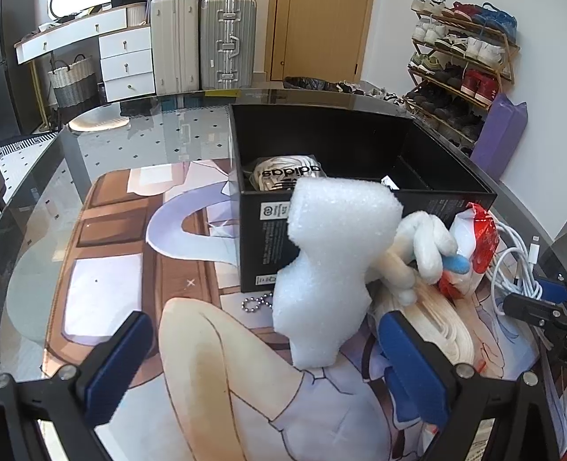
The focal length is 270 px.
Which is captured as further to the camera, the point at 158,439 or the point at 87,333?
the point at 87,333

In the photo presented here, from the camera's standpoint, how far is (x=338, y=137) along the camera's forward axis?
0.23 m

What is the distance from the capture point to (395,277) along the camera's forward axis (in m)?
0.12

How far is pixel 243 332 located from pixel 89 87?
203.8 cm

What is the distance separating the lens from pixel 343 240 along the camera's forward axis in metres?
0.09

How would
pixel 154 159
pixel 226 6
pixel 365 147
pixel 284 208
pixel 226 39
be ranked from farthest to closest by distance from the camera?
pixel 226 39 → pixel 226 6 → pixel 154 159 → pixel 365 147 → pixel 284 208

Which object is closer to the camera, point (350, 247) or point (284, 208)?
point (350, 247)

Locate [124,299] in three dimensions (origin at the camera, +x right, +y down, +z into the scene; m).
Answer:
(-0.099, 0.043, 0.145)

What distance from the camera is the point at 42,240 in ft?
0.55

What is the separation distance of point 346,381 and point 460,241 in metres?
0.10

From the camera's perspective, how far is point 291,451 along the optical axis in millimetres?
99

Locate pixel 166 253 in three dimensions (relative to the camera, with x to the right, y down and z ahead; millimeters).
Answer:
(-81, 16, 176)

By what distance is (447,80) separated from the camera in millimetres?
1203

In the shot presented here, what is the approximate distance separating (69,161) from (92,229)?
167mm

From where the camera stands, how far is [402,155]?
0.798 feet

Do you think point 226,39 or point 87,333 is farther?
point 226,39

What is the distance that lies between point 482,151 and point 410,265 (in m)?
1.44

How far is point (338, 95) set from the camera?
0.54 metres

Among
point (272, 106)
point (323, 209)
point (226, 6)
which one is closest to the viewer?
point (323, 209)

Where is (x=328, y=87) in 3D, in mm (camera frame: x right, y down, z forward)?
(222, -684, 1165)

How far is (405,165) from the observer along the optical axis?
0.24 metres

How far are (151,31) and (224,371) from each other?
182.3 centimetres

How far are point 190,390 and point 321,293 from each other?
85 mm
